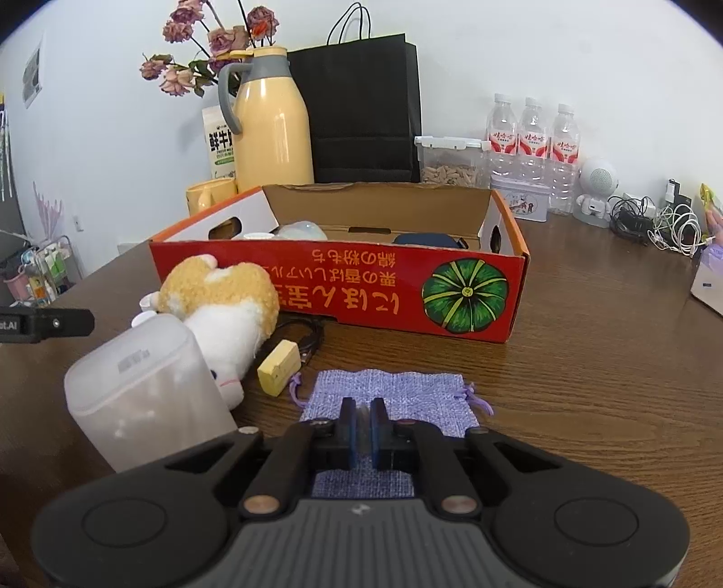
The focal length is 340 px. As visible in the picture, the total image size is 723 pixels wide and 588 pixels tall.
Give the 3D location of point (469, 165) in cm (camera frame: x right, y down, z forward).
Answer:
(17.8, -26.7, 49.3)

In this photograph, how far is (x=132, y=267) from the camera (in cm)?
42.8

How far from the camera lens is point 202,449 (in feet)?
0.246

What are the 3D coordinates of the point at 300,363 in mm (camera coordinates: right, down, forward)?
(-41, 25, 222)

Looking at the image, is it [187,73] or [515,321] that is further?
[187,73]

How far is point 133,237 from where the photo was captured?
1.063 m

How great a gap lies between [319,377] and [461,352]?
0.333ft

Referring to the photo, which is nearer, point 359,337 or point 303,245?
point 303,245

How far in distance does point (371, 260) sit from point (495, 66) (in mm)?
584

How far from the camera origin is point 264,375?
0.639 feet

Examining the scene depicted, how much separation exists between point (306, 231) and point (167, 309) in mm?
128

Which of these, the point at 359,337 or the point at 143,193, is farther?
the point at 143,193

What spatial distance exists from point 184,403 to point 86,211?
5.398ft

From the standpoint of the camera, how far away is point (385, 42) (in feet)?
1.398

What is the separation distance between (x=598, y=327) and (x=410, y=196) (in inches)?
10.91

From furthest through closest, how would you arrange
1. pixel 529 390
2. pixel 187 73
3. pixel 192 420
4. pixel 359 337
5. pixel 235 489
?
pixel 187 73 → pixel 359 337 → pixel 529 390 → pixel 192 420 → pixel 235 489

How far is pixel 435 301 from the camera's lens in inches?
9.05

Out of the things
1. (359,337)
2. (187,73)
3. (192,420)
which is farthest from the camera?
(187,73)

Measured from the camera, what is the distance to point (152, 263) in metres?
0.431

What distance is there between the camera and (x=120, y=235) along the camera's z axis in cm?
108.3

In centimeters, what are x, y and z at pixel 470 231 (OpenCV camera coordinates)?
(14.0, -12.3, 41.1)

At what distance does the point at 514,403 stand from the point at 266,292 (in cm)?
17.9

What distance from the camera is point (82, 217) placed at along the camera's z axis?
3.678ft
